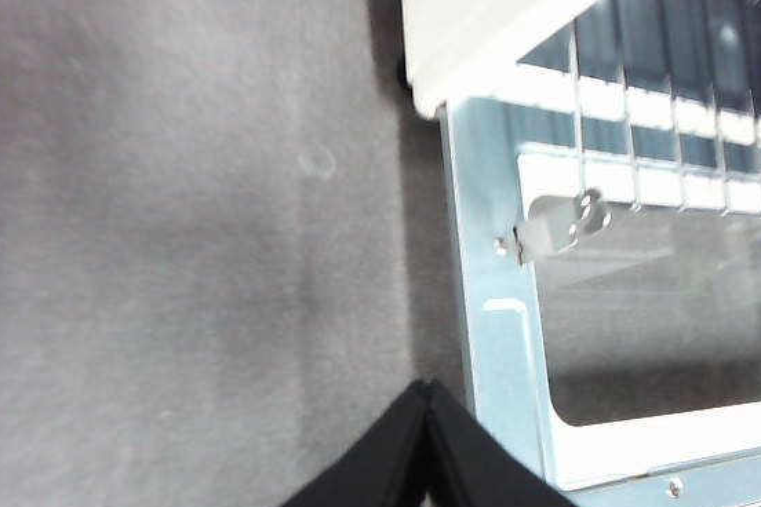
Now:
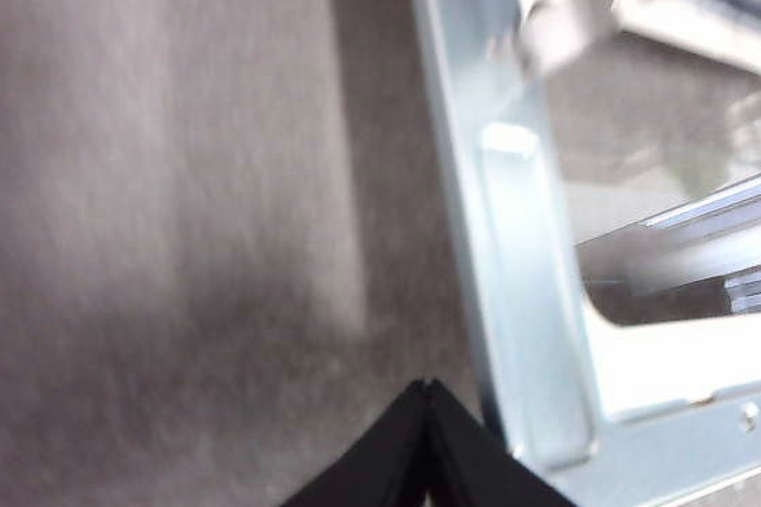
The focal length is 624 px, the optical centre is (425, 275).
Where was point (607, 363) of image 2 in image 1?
[564, 449]
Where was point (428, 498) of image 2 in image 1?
on the gripper
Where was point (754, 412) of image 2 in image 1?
[680, 484]
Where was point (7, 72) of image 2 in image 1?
[213, 262]
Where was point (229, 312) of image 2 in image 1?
[330, 401]
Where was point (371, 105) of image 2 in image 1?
[425, 256]
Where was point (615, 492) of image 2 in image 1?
out of view
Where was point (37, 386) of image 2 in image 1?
[225, 446]
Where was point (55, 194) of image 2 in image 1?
[237, 333]
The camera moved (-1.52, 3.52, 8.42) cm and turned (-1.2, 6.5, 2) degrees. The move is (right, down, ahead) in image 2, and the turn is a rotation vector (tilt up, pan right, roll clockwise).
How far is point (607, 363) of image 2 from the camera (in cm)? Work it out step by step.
Match in image 1: (564, 449)
Lens distortion: small
With the camera's turn undone = (564, 449) rotated by (1.2, -6.5, -2) degrees = (496, 428)
Parallax in x = 496 - 607 = -111 px
Pixels from centre = 496 - 425 = 71 px
Depth = (focal length · move right - pixels from centre · move ahead) / parallax = (624 · (-1.52) - 71 · 8.42) / (-111) = (-948.48 - 597.82) / (-111) = -1546.3 / (-111) = 13.9 cm
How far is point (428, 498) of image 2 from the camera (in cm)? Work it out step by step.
Match in image 1: it moves with the camera, so can't triangulate
Depth ≈ 11.7 cm
